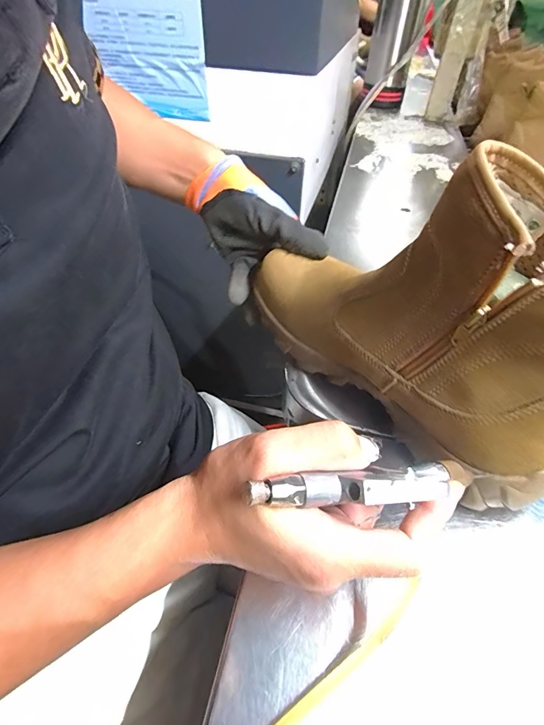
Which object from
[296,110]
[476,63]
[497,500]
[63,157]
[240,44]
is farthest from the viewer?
[296,110]

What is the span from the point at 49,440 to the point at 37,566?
0.221ft

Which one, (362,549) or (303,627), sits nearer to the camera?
(362,549)

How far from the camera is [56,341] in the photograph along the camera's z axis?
19.1cm

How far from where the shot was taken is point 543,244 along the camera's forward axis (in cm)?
20.3

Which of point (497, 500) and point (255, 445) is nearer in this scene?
point (255, 445)

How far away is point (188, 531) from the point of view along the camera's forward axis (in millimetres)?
177

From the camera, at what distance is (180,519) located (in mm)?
180

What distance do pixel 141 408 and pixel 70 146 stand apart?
166 mm

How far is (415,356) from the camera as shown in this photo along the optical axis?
0.767 feet

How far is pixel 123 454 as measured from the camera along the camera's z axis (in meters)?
0.25

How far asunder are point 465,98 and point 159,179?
95.0 centimetres

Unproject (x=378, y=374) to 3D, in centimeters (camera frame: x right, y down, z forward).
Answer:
(7.2, 0.8, 25.7)

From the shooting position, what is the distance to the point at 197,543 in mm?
176

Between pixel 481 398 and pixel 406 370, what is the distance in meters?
0.05

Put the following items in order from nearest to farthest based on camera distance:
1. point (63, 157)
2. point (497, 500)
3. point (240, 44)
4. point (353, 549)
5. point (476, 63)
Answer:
point (353, 549) → point (63, 157) → point (497, 500) → point (240, 44) → point (476, 63)

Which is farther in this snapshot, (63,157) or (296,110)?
(296,110)

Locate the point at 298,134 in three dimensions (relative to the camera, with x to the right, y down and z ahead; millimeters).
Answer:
(80, -679, 1127)

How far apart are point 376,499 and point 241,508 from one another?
0.189 feet

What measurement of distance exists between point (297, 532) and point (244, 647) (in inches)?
3.46

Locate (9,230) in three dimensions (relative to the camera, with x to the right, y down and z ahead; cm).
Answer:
(-11.9, -5.9, 17.1)

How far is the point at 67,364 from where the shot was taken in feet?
0.68

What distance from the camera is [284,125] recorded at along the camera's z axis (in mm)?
1122
